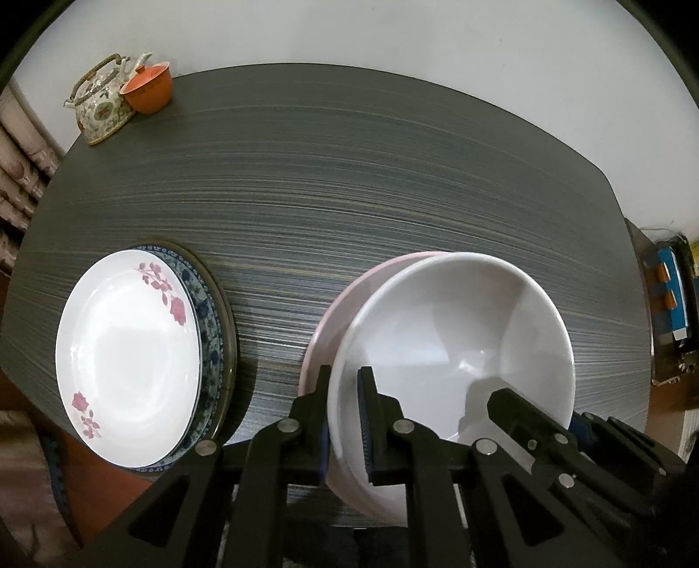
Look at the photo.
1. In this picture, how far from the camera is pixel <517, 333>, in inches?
4.8 in
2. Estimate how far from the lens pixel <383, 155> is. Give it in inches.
10.0 in
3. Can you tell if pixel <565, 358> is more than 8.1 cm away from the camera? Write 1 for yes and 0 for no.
1
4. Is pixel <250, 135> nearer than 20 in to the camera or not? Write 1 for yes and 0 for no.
1
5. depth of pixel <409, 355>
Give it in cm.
13.7 cm
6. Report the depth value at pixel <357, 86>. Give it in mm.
293 mm
